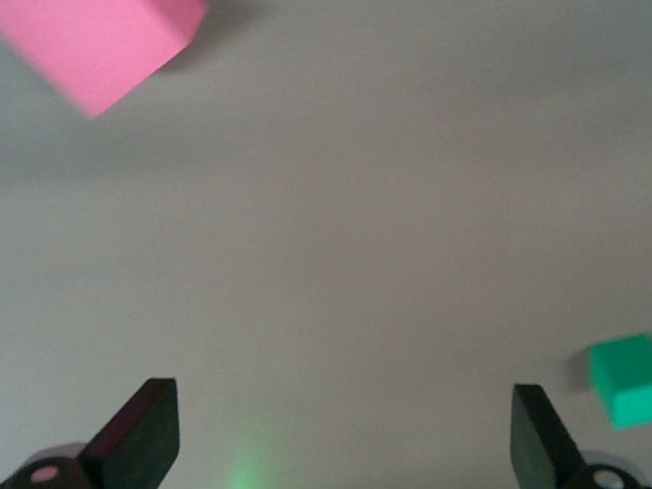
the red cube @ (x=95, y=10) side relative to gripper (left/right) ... left
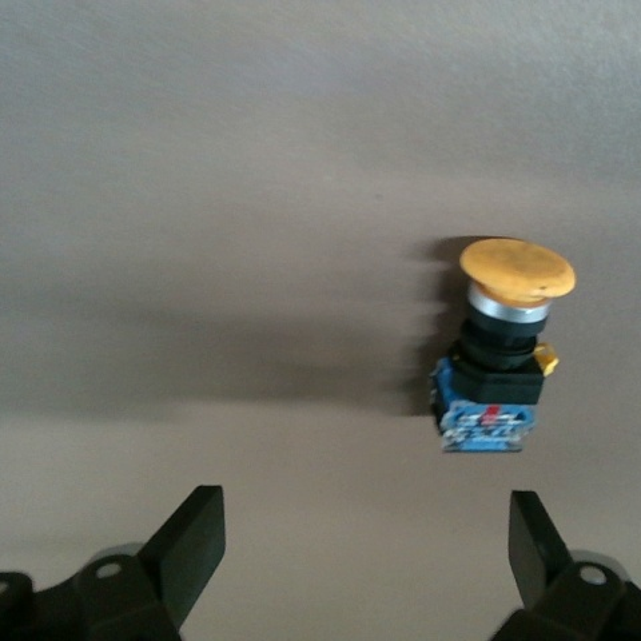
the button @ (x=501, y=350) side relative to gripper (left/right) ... right
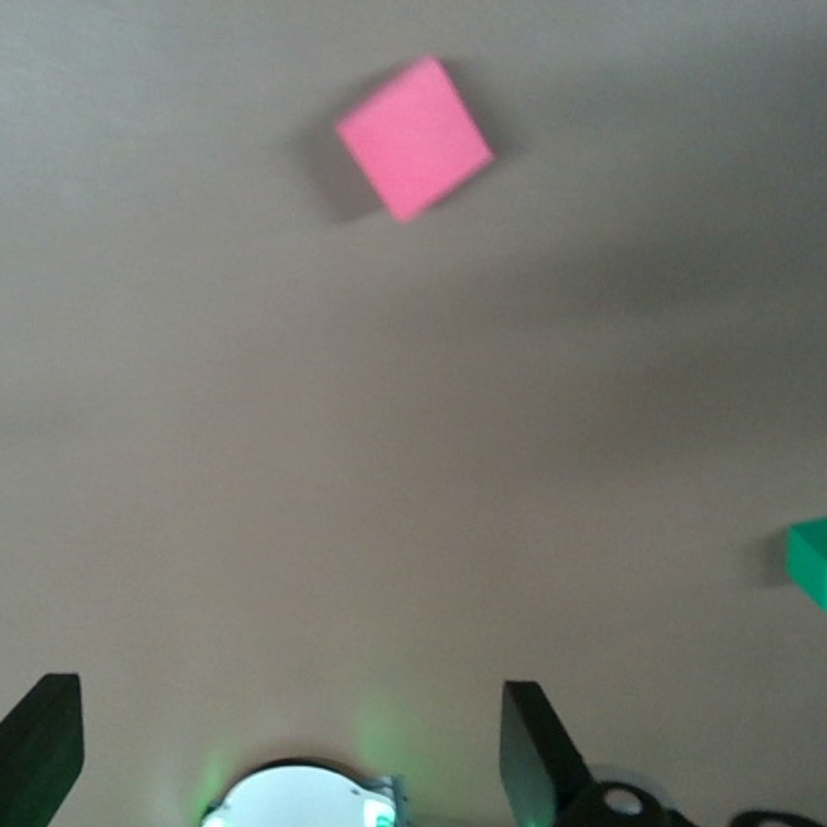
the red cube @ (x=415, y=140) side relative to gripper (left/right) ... right
